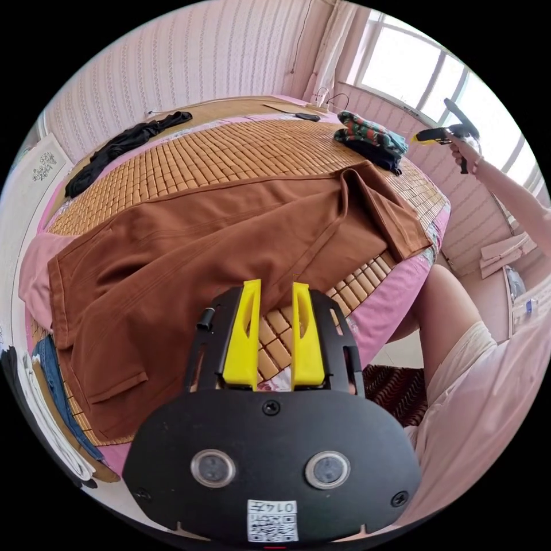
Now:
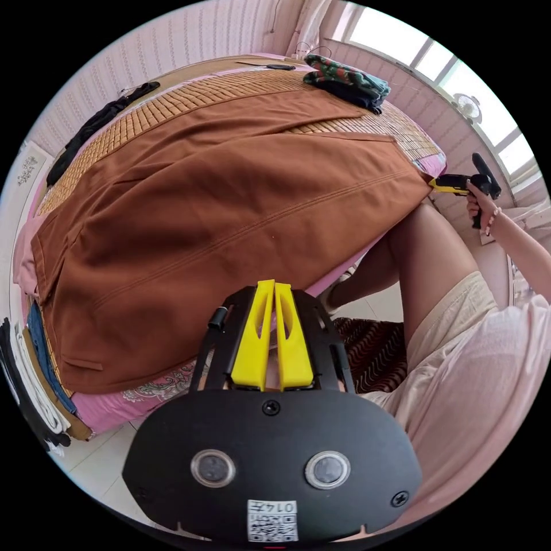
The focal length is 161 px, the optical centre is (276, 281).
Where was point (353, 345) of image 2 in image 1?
[380, 390]
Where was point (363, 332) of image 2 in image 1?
[387, 378]
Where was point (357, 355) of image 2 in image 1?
[384, 399]
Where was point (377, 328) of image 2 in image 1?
[399, 374]
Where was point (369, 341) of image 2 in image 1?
[394, 385]
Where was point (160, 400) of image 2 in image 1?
hidden
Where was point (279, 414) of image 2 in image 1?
on the gripper
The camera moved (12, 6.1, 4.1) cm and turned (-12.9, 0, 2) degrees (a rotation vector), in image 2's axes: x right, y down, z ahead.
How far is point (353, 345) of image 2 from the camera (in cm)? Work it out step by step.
Match in image 1: (380, 390)
Lens distortion: too large to triangulate
Estimated depth ≈ 39.6 cm
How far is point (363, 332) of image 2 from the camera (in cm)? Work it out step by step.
Match in image 1: (387, 378)
Lens distortion: too large to triangulate
Estimated depth ≈ 41.4 cm
